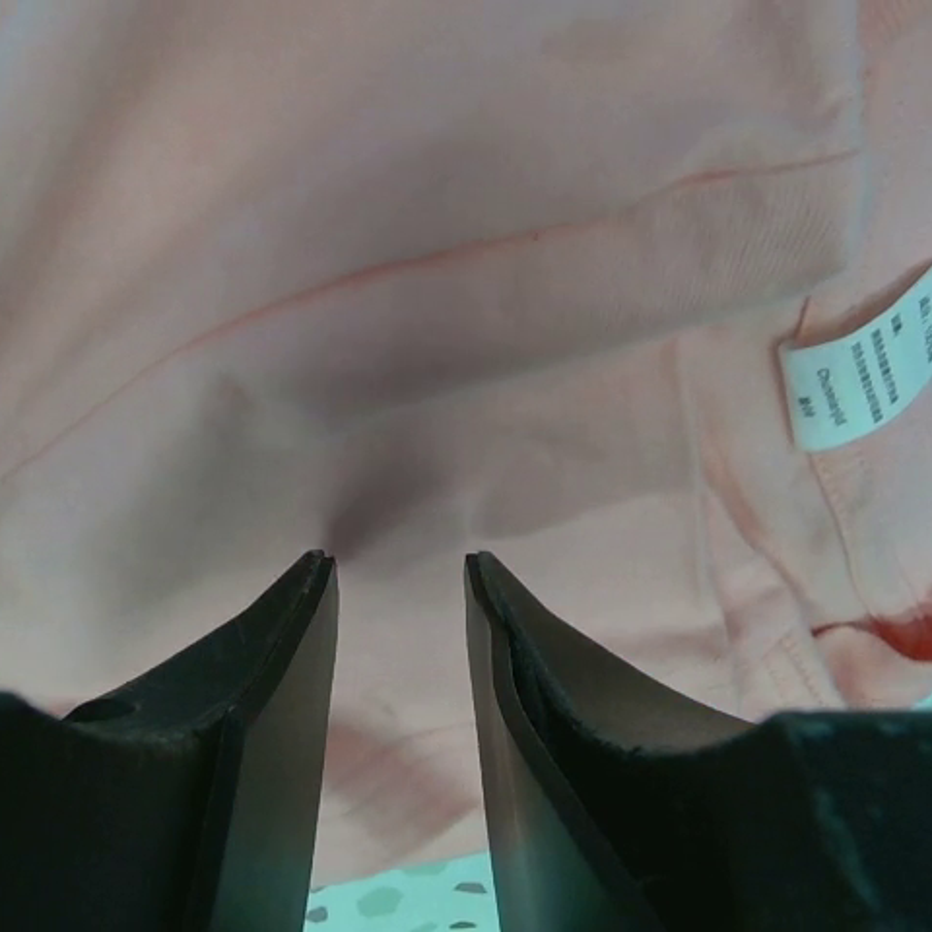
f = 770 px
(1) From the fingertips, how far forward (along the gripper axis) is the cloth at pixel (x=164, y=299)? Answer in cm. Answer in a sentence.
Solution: Along where the gripper points, the separation between its tips and the cloth at pixel (x=164, y=299) is 1.8 cm.
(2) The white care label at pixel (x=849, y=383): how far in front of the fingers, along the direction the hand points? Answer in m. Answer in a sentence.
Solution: In the pointing direction, the distance still to close between the jaws and the white care label at pixel (x=849, y=383) is 0.028 m.
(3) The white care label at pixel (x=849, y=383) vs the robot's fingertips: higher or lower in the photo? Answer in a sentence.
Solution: In the photo, the white care label at pixel (x=849, y=383) appears higher than the robot's fingertips.
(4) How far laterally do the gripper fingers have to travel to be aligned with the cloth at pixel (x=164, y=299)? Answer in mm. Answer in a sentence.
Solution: The left/right displacement of the cloth at pixel (x=164, y=299) relative to the tool tip is 37 mm to the left.
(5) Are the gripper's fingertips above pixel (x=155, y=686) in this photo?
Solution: Yes.
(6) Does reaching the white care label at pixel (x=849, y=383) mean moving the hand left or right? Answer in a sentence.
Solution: To line up with the white care label at pixel (x=849, y=383), the gripper must shift right.
